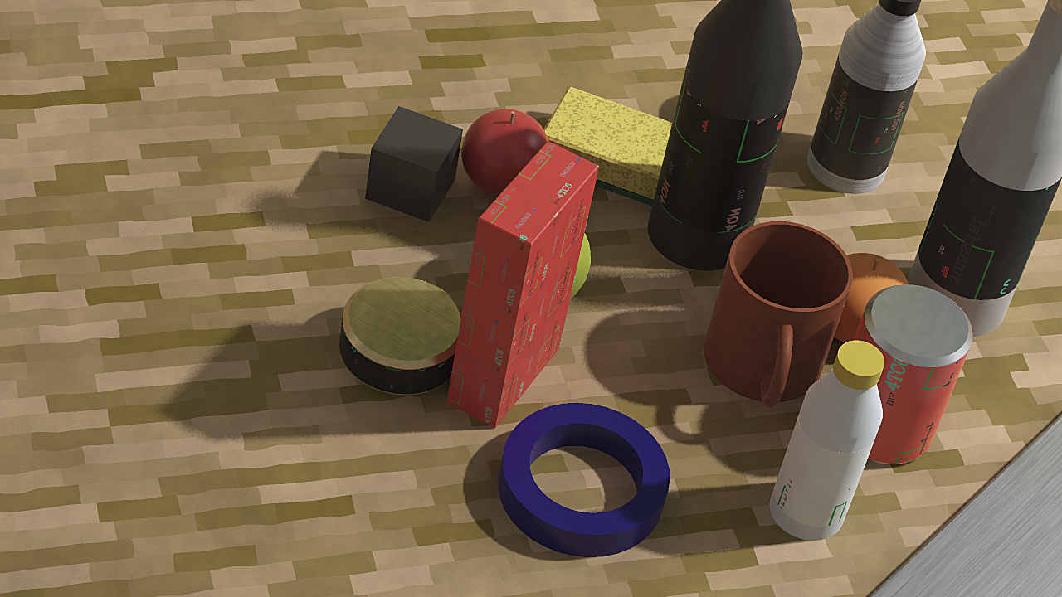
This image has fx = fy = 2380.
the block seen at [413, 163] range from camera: 1.7 m
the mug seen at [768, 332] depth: 1.6 m
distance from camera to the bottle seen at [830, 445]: 1.5 m
